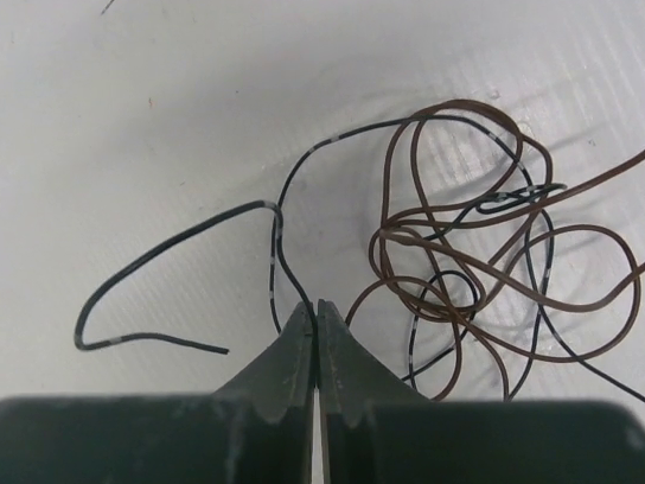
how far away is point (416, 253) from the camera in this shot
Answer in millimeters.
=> Approximately 162 millimeters.
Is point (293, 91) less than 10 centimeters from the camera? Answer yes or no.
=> No.
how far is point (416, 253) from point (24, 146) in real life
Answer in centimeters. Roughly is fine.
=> Approximately 15 centimeters.
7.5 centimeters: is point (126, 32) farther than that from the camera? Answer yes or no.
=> Yes.
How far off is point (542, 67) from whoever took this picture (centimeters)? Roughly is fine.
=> Approximately 15 centimeters.
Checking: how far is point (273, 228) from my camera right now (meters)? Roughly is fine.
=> Approximately 0.17 meters.
